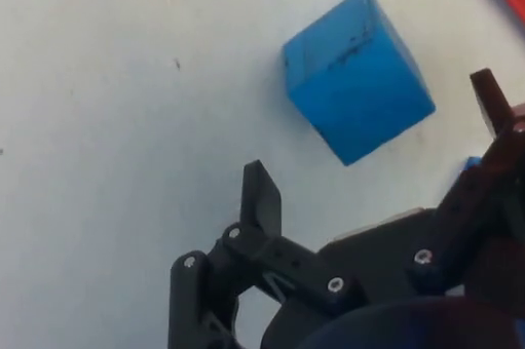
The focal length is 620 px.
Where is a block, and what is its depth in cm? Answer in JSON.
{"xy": [359, 73], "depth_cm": 26.5}
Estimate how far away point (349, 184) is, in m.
0.362
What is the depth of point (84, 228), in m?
0.379
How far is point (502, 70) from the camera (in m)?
0.319
